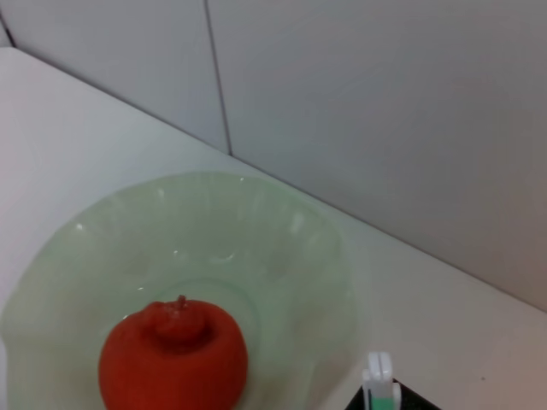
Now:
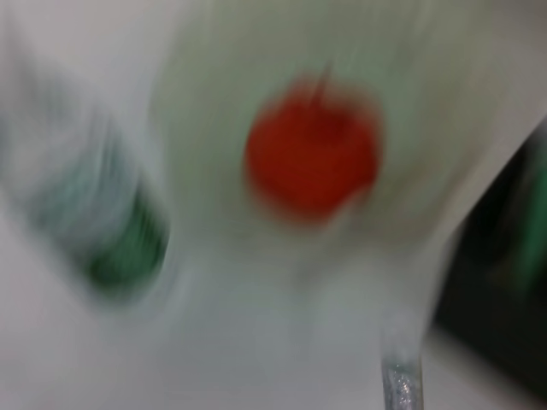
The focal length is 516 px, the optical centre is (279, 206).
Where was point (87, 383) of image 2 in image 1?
out of view
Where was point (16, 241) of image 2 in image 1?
out of view
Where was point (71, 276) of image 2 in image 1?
out of view
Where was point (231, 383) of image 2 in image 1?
out of view
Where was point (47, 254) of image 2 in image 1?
out of view
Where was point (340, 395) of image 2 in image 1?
out of view
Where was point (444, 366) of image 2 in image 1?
out of view
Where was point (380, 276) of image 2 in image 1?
out of view
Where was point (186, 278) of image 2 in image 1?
out of view
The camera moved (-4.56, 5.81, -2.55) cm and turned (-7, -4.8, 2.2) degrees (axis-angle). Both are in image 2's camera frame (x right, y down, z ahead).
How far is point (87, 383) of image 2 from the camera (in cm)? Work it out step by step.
Same point in image 1: out of view, so can't triangulate
Depth by eye ≈ 34.6 cm
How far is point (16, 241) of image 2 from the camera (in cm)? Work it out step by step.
Same point in image 1: out of view, so can't triangulate
Depth by eye ≈ 41.9 cm
